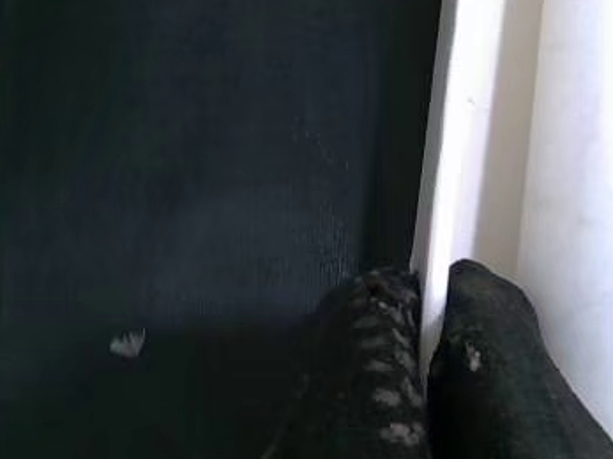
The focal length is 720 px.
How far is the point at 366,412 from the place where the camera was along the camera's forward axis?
0.061 meters

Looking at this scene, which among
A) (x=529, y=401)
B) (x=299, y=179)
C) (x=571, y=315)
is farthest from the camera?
(x=299, y=179)

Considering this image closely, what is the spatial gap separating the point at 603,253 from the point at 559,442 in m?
0.036

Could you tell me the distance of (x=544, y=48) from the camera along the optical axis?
9.9cm

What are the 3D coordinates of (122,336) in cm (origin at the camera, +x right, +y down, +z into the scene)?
(-3.0, 1.8, 12.0)

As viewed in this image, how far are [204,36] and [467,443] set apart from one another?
91 millimetres

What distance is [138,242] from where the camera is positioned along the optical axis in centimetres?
12.4

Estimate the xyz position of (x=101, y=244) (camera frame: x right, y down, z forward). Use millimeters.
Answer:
(-35, 3, 125)

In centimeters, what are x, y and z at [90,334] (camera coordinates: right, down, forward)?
(-3.6, 1.8, 12.1)

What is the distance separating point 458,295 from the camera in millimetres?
81

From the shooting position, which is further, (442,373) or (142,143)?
(142,143)

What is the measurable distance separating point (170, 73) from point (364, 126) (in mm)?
36

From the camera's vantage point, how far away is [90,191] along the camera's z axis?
12.7cm

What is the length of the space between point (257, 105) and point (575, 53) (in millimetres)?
54

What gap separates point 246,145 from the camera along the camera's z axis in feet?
0.406

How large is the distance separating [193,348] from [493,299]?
0.187 feet

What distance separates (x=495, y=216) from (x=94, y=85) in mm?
77

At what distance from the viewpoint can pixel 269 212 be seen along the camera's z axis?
0.121 m

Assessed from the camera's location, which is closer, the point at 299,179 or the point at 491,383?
the point at 491,383

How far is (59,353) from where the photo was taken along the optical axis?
0.121 meters

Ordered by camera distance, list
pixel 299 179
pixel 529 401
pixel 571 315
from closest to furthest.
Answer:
pixel 529 401 < pixel 571 315 < pixel 299 179

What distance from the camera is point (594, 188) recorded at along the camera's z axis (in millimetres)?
91
